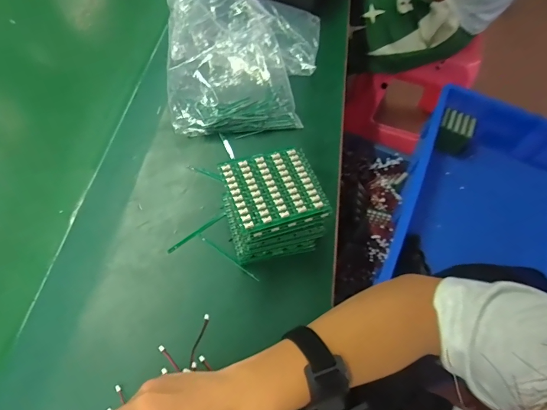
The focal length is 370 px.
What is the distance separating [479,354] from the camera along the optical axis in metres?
0.315

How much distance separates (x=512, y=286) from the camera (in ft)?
1.121

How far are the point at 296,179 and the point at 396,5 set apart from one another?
2.766 ft

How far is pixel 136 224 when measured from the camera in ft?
1.376

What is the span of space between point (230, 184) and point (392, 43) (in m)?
0.863

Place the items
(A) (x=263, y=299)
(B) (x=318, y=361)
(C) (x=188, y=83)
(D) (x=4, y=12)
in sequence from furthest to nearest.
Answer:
(D) (x=4, y=12) → (C) (x=188, y=83) → (A) (x=263, y=299) → (B) (x=318, y=361)

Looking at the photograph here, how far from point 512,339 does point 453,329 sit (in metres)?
0.048

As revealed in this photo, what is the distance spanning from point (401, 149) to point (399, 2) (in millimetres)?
522

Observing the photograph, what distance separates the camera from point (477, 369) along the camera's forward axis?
324mm

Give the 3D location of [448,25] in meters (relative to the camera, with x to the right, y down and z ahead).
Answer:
(0.457, -0.471, 0.973)

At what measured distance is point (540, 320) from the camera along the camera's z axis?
0.993 ft

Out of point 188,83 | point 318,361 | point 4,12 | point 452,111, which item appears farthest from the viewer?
point 452,111

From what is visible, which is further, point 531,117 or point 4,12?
point 531,117

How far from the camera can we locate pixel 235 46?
0.549m

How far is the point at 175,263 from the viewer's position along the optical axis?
401 millimetres

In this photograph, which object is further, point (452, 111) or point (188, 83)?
point (452, 111)

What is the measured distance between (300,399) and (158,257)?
0.205m

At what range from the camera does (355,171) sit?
0.938 meters

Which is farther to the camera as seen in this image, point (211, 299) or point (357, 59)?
point (357, 59)

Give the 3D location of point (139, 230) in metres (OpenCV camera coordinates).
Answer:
(-0.150, 0.029, 0.416)

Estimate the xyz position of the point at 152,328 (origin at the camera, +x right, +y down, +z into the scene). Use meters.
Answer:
(-0.118, 0.121, 0.365)

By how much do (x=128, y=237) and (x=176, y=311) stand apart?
102 mm

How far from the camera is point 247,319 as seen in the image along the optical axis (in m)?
0.382
